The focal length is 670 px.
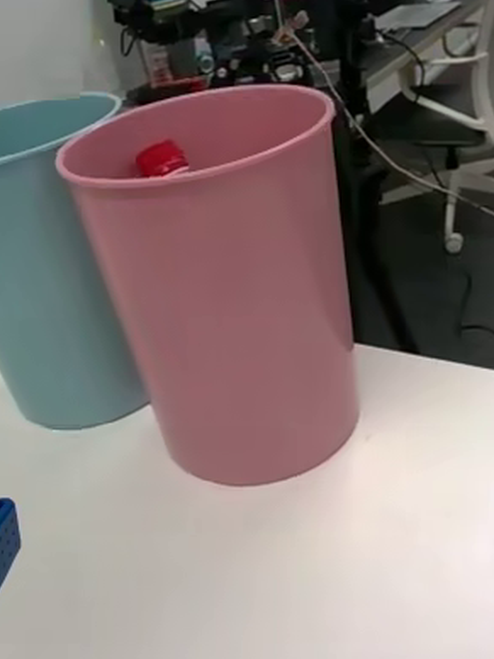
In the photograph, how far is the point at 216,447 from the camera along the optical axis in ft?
1.42

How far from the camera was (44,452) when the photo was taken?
515mm

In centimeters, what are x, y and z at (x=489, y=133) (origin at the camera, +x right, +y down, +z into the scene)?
(79.1, -64.0, 213.3)

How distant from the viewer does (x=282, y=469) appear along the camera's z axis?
1.443ft

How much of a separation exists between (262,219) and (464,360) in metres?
1.58

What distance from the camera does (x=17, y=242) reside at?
438mm

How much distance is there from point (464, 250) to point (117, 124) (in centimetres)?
204.8

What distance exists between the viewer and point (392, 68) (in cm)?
180.1

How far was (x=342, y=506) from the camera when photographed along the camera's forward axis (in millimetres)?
416

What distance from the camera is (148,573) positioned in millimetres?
402

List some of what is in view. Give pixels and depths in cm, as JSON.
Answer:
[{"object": "cap", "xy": [163, 157], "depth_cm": 44.2}]

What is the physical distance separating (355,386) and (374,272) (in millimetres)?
830

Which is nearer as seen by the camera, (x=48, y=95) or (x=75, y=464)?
(x=75, y=464)

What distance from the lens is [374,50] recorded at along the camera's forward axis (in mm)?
1936

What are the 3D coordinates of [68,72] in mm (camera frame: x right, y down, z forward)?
(-504, -729, 1881)

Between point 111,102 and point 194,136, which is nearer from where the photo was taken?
point 194,136

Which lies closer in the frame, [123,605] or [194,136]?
[123,605]

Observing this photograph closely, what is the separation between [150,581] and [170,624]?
3.4 cm
